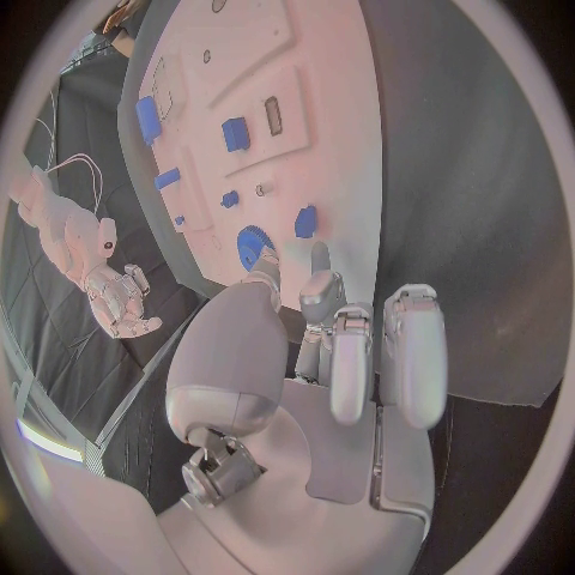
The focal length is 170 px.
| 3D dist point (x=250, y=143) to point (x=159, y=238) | 57.8 cm |
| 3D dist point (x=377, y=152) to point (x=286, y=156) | 7.3 cm |
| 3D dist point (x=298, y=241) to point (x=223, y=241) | 14.2 cm |
